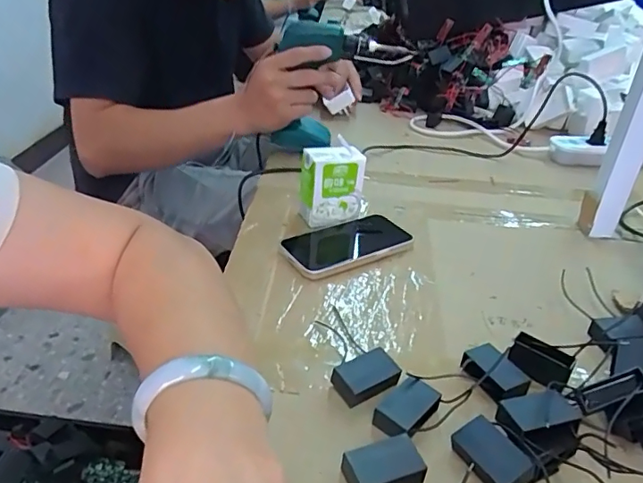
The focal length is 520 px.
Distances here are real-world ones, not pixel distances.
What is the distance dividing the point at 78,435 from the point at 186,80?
0.655 meters

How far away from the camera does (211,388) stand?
0.220 meters

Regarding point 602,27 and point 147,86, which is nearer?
point 147,86

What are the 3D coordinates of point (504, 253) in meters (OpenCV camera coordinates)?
(0.219, 0.014, 0.621)

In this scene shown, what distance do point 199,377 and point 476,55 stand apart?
3.116 ft

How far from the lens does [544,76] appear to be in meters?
0.976

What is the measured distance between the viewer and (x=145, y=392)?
0.223m

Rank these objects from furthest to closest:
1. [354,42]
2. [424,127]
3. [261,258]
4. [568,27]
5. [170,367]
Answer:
[568,27] > [424,127] > [354,42] > [261,258] > [170,367]

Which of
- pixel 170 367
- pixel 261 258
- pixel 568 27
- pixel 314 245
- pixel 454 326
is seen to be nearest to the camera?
pixel 170 367

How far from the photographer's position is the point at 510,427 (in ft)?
1.144

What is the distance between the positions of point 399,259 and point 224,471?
417mm

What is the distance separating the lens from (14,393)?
1.304 m

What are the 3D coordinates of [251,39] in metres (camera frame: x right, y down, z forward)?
(-0.161, -0.464, 1.193)

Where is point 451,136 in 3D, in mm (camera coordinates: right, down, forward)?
(231, -187, 921)

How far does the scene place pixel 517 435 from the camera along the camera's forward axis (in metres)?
0.345

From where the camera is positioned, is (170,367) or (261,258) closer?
(170,367)

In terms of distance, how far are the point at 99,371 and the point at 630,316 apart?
1280 mm

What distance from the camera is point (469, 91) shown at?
38.08 inches

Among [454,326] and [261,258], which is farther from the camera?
[261,258]

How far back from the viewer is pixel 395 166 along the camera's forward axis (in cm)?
79.1

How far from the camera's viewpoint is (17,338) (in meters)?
1.458

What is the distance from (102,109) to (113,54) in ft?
0.635

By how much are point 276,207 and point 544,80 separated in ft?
2.086
